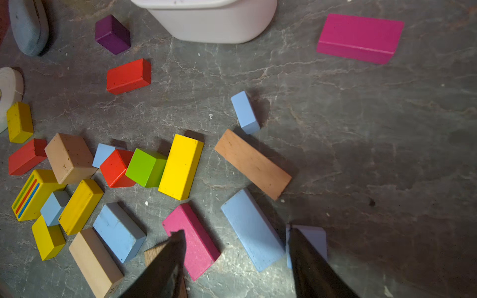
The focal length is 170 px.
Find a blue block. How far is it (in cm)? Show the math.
Position in the image: (264, 246)
Opposite edges: (238, 238), (268, 220)
Size in pixels = √((268 - 238)² + (238 - 220)²) = 35 px
Physical size ≈ 3.0 cm
Distance = focal length · physical size / size in pixels = 170 · 3.0 / 35 = 14.6 cm
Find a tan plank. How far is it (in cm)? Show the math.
Position in the image: (264, 173)
Opposite edges: (219, 139), (284, 189)
Size in pixels = √((284 - 219)² + (189 - 139)²) = 82 px
Physical size ≈ 7.4 cm
Distance = focal length · physical size / size in pixels = 170 · 7.4 / 82 = 15.3 cm
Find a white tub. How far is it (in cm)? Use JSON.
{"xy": [201, 21], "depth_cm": 16.1}
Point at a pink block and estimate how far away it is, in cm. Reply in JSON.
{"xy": [356, 37], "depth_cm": 14.7}
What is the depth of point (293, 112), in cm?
16.6
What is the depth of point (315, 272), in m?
0.067
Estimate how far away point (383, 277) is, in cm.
12.8
